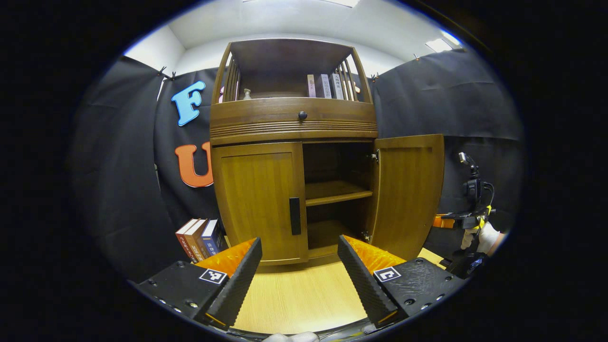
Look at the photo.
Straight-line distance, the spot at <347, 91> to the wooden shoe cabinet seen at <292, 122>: 0.40 meters.
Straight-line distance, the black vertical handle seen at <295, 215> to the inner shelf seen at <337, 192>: 0.19 meters.
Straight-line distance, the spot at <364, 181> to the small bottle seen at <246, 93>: 0.72 meters.
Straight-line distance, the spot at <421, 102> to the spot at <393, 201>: 0.89 meters.
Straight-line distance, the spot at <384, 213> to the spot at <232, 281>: 0.51 meters.
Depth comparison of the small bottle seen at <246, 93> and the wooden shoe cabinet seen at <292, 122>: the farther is the small bottle.
